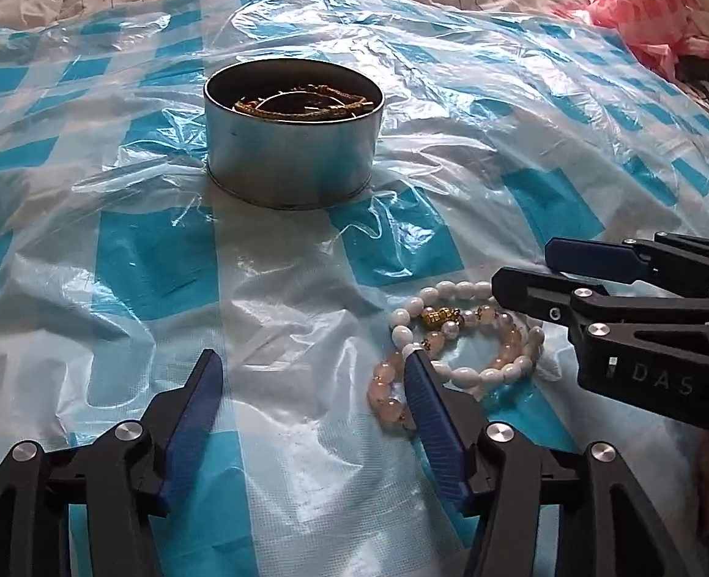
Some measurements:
Which of the blue-checked plastic sheet at [26, 244] and pixel [464, 440] is at the greater distance from the camera? Answer "none" if you can't see it. The blue-checked plastic sheet at [26, 244]
Pick the nearer of pixel [490, 457] and pixel [559, 230]. Pixel [490, 457]
From the camera's point of view, is pixel [257, 398] or the round metal tin farther away? Answer "none" if you can't see it. The round metal tin
